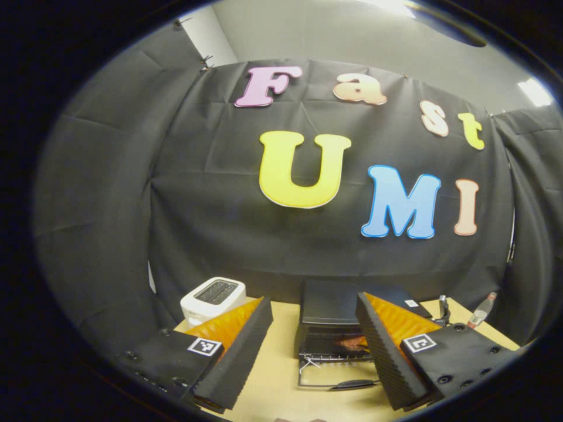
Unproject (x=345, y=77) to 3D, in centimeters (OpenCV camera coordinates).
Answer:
(27.9, -76.4, 66.0)

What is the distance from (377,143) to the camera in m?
0.652

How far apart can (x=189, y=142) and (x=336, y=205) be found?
0.716m

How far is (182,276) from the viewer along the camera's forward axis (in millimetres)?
778

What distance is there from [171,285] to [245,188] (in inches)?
27.81

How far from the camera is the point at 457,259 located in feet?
1.915

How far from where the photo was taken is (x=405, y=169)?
64.1 centimetres

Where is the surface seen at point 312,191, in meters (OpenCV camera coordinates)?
(0.112, -0.080, 0.680)

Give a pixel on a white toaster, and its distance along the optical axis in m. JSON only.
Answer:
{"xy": [213, 295], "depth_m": 0.467}

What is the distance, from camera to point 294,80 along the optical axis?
27.46 inches

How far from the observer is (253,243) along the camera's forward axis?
716 mm

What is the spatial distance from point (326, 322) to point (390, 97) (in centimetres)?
104.2

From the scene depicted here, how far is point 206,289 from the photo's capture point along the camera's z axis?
1.618 ft

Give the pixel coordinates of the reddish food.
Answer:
[354, 341]

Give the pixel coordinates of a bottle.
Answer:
(481, 308)

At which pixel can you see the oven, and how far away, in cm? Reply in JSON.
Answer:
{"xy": [332, 305], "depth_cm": 40.9}

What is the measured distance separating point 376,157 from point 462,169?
0.520m

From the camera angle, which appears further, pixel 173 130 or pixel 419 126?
pixel 173 130

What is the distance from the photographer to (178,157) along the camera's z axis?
733 mm
